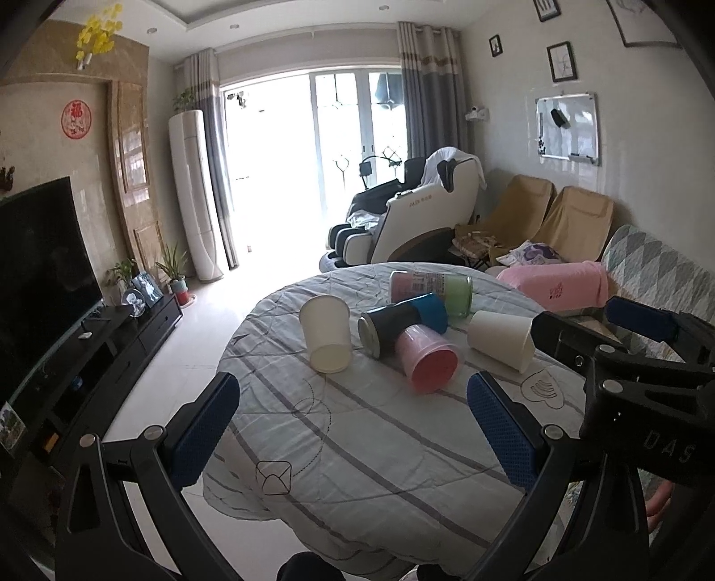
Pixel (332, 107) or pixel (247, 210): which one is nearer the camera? Pixel (332, 107), by the look of it.
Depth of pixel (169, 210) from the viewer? The camera is 2.194 metres from pixel (169, 210).
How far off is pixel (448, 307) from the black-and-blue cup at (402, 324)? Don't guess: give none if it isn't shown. That's roughly 0.112 metres.
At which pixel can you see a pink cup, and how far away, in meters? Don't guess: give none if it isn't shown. (428, 358), 0.277 metres
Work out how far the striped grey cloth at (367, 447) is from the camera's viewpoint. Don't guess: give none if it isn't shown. It's about 0.239 metres away.
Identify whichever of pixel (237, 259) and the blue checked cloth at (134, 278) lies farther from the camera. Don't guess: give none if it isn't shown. none
